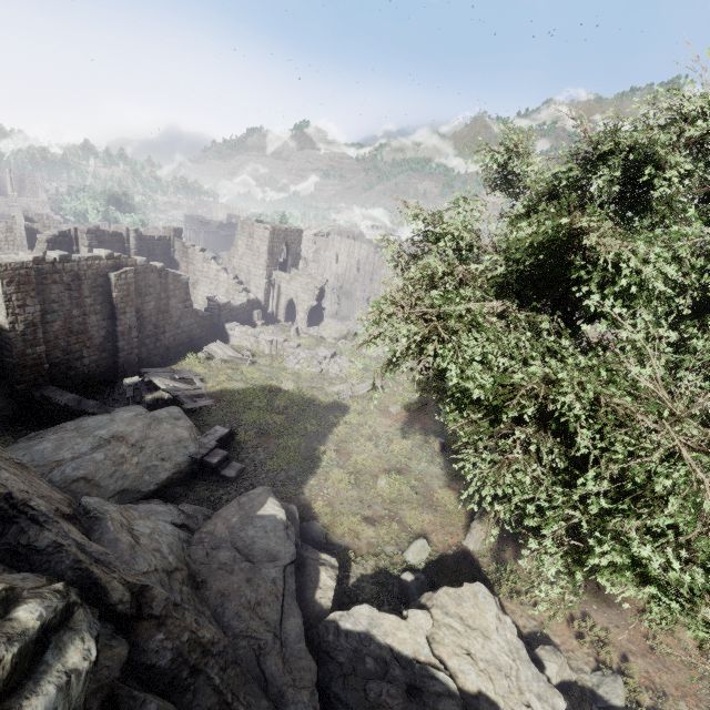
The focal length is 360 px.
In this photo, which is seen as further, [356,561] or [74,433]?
[74,433]

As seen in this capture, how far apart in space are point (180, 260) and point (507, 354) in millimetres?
35681

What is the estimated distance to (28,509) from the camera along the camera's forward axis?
604cm

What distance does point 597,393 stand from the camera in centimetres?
519

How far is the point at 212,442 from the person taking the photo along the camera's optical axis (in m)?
15.5

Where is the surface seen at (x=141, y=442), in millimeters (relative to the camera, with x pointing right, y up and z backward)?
(-8370, -3413, -13914)

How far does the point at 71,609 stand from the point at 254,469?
11.2 m

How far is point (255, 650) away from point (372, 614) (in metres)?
2.61

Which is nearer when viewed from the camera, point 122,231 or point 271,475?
point 271,475

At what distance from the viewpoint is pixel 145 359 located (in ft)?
77.3

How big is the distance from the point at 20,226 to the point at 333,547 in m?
44.1

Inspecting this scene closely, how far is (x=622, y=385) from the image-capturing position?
5348mm

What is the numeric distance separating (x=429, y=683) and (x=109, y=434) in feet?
44.1

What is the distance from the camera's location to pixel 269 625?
7863mm

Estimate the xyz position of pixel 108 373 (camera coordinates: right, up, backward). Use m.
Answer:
(-14.69, -1.09, -21.12)

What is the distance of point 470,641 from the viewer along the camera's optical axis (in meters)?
7.83

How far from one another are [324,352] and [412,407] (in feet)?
29.0

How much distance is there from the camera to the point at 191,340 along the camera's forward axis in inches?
1073

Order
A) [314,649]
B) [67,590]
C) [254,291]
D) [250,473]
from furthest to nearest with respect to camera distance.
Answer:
[254,291], [250,473], [314,649], [67,590]

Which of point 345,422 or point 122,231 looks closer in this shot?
point 345,422

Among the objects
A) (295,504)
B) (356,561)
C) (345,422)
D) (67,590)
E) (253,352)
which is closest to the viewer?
(67,590)

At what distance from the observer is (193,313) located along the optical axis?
87.7ft

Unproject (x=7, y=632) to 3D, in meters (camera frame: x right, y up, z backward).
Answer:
(-3.66, -2.92, -3.73)
